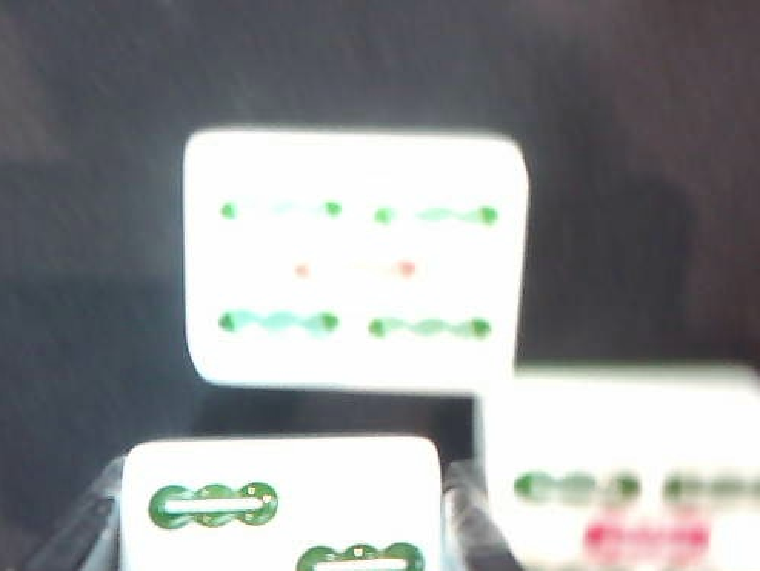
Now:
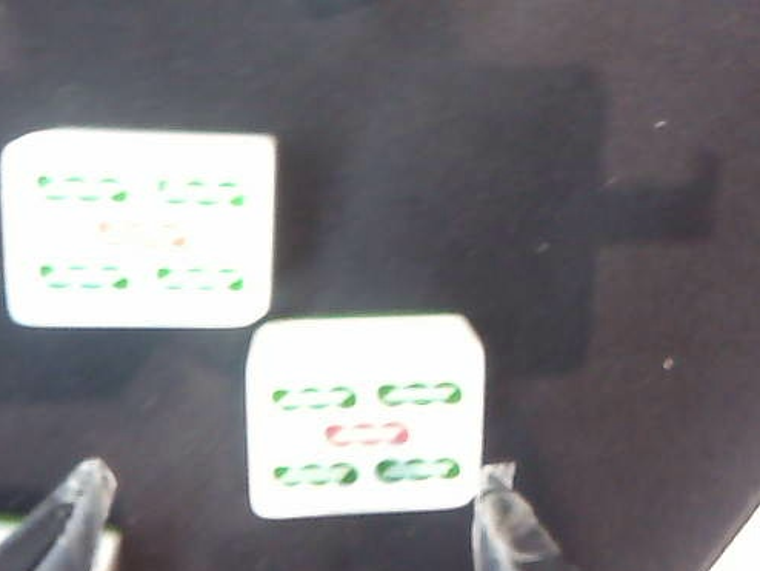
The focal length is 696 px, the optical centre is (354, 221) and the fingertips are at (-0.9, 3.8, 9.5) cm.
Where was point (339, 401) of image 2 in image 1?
[609, 492]
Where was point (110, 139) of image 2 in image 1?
[318, 137]
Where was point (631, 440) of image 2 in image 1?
out of view
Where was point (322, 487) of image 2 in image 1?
out of view
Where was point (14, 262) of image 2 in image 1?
[195, 299]
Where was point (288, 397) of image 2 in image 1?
[540, 484]
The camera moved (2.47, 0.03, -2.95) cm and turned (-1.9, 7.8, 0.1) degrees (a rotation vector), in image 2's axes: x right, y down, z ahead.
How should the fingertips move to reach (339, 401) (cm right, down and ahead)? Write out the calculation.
In image 1: (609, 492)
Lens distortion: small
Without the rotation = (609, 492) rotated by (1.9, -7.8, -0.1) degrees = (504, 456)
Disparity in x = 504 − 339 = 165 px
Pixels from centre = 504 − 354 = 150 px
Depth = (focal length × move right − pixels from centre × move ahead) ÷ disparity = (696 × 2.47 − 150 × (-2.95)) ÷ 165 = (1719.12 − (-442.5)) ÷ 165 = 2161.62 ÷ 165 = 13.1 cm
Right of the camera = (x − centre x) × depth ÷ focal length = (339 − 354) × 13.1 ÷ 696 = -0.3 cm
Down from the camera = (y − centre y) × depth ÷ focal length = (401 − 221) × 13.1 ÷ 696 = 3.4 cm
From the fingertips = (right, down, depth) − fingertips = (-0.3, 3.4, 13.1) − (-0.9, 3.8, 9.5) = (0.6, -0.4, 3.6) cm
Would closing now pinch that exact spot? no
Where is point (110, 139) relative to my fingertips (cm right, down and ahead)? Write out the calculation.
In image 1: (318, 137)
Lens distortion: small
Without the rotation = (318, 137) rotated by (1.9, -7.8, -0.1) degrees = (221, 112)
Disparity in x = 221 − 110 = 111 px
Pixels from centre = 221 − 354 = -133 px
Depth = (focal length × move right − pixels from centre × move ahead) ÷ disparity = (696 × 2.47 − (-133) × (-2.95)) ÷ 111 = (1719.12 − 392.35) ÷ 111 = 1326.77 ÷ 111 = 12.0 cm
Right of the camera = (x − centre x) × depth ÷ focal length = (110 − 354) × 12.0 ÷ 696 = -4.2 cm
Down from the camera = (y − centre y) × depth ÷ focal length = (139 − 221) × 12.0 ÷ 696 = -1.4 cm
From the fingertips = (right, down, depth) − fingertips = (-4.2, -1.4, 12.0) − (-0.9, 3.8, 9.5) = (-3.3, -5.2, 2.5) cm
Would closing now pinch that exact spot? no
